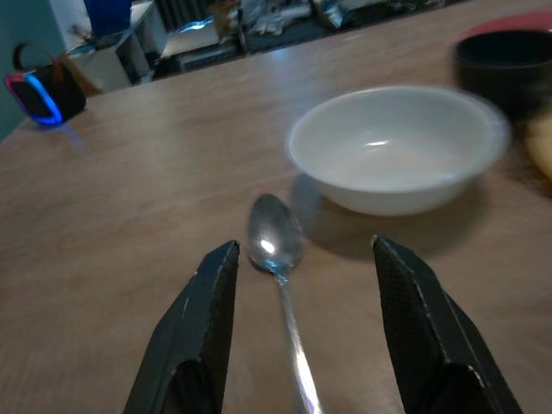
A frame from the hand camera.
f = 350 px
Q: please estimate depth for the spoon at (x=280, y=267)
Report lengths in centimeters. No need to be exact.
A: Depth: 23 centimeters.
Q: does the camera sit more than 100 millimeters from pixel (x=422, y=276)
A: no
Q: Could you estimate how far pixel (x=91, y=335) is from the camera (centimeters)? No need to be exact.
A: It's 22 centimeters away.
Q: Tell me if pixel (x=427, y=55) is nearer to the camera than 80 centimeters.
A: yes
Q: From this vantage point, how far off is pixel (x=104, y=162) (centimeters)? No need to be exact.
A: Depth: 41 centimeters.
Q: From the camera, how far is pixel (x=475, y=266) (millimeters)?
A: Depth: 204 millimeters.
